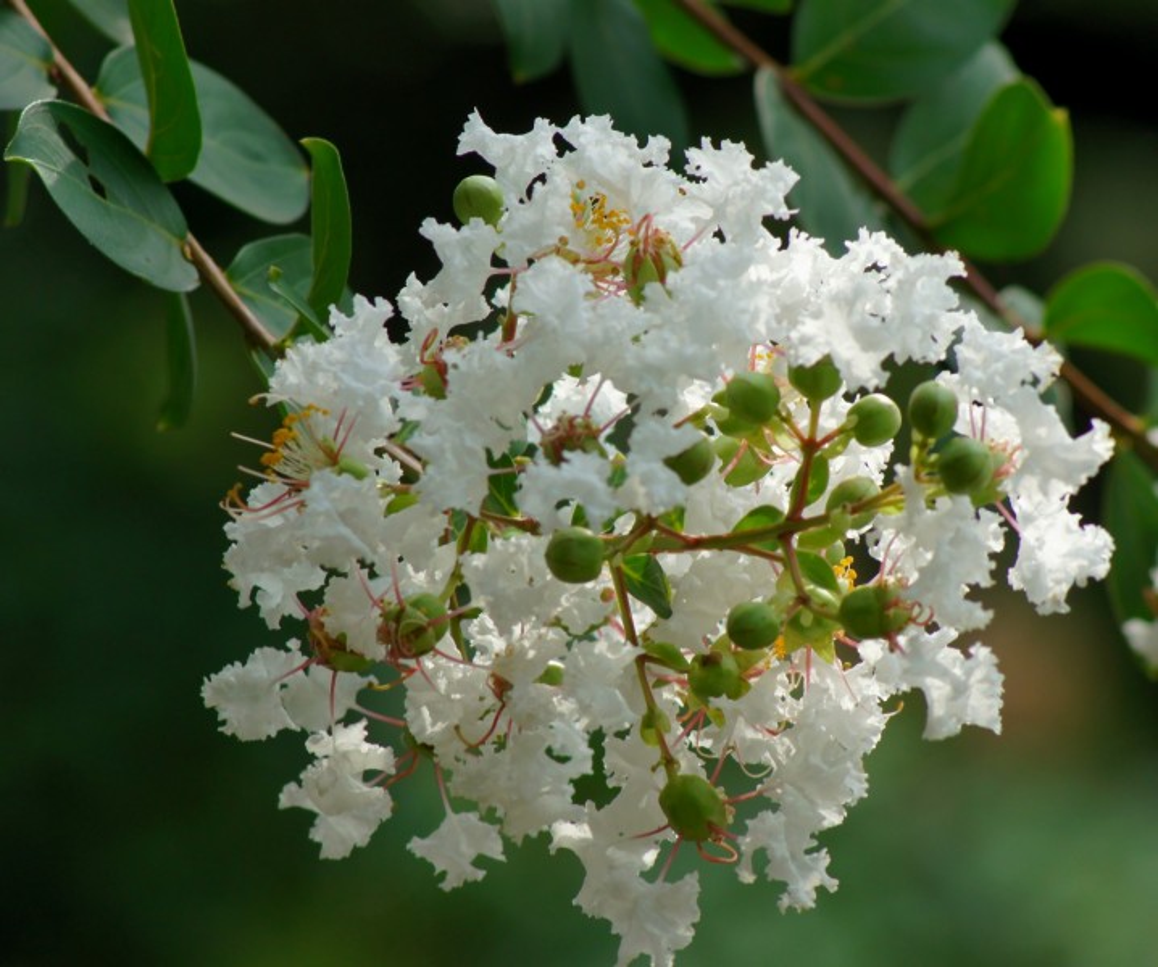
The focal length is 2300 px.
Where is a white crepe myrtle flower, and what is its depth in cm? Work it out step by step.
Pixel: (641, 527)
Edge pixels: (208, 682), (1053, 373)
Span in the image = sqrt((1053 - 208)^2 + (682 - 373)^2) = 900 px
Actual span ≈ 12.2 cm
Depth = focal length * actual span / span in the image = 2300 * 12.2 / 900 = 31.2 cm
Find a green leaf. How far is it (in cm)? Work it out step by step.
Pixel: (224, 141)
Edge pixels: (104, 63), (308, 200)
Span in the image = sqrt((308 - 104)^2 + (200 - 63)^2) = 246 px
Actual span ≈ 4.4 cm
Depth = focal length * actual span / span in the image = 2300 * 4.4 / 246 = 41.1 cm
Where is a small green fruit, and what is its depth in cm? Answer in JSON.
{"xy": [694, 808], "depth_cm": 30.9}
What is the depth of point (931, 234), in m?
0.488
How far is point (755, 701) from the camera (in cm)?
31.3
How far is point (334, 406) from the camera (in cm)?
31.0
